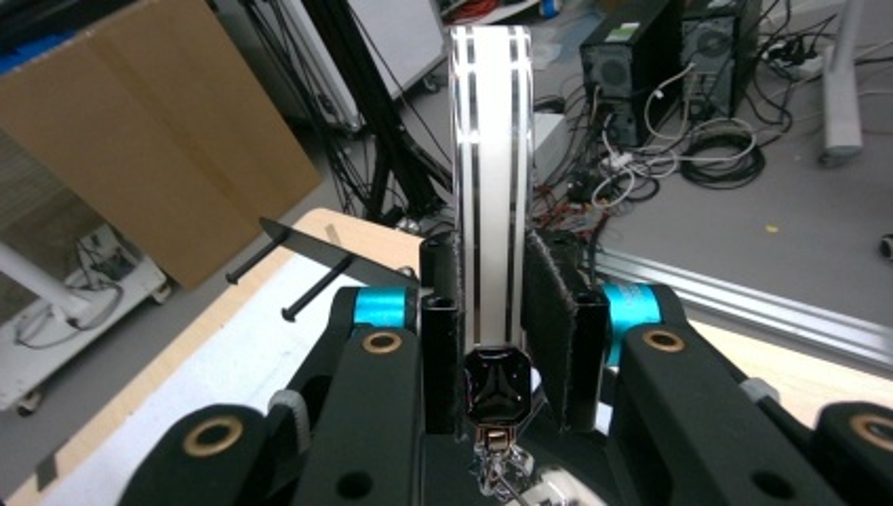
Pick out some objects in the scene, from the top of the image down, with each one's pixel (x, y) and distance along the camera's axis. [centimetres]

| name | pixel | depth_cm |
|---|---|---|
| black computer tower | [719, 39] | 125.7 |
| black computer tower | [632, 49] | 127.6 |
| cardboard box | [150, 114] | 152.0 |
| coiled black cable | [736, 173] | 124.0 |
| white rolling stand | [66, 317] | 179.0 |
| aluminum extrusion rail | [866, 342] | 85.0 |
| white paper sheet | [255, 355] | 49.1 |

